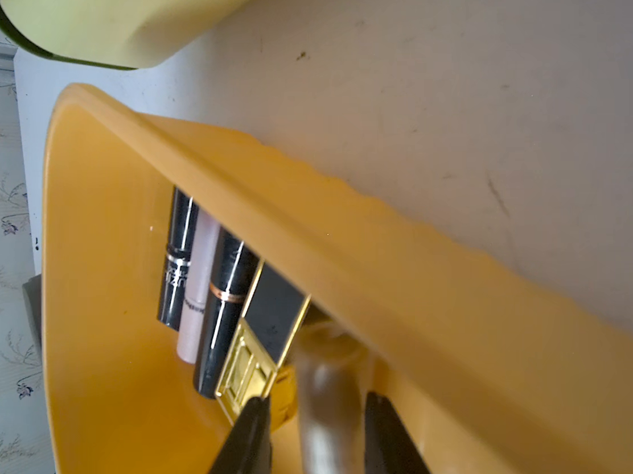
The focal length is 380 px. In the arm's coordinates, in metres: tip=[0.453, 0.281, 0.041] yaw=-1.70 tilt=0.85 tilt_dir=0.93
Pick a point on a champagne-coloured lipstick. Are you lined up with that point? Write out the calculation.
Champagne-coloured lipstick: at (326, 452)
Going straight down, the gripper lands at: (344, 396)
Gap right in the picture ~ -0.005 m
Gap up in the picture ~ -0.017 m
Picture right, in the arm's axes = (cos(yaw), sin(yaw)) = (cos(-1.70), sin(-1.70)) = (-0.129, -0.992)
Picture up, in the arm's axes = (-sin(yaw), cos(yaw)) = (0.992, -0.129)
Move = gap right * picture right + gap up * picture up = -0.005 * (-0.129, -0.992) + (-0.017) * (0.992, -0.129) = (-0.016, 0.007) m
New position = tip + move = (0.453, 0.281) + (-0.016, 0.007) = (0.437, 0.288) m
Distance to move = sqrt((-0.016)**2 + 0.007**2) = 0.017 m
Lined up (within 0.02 m)? 0.017 < 0.02, so yes
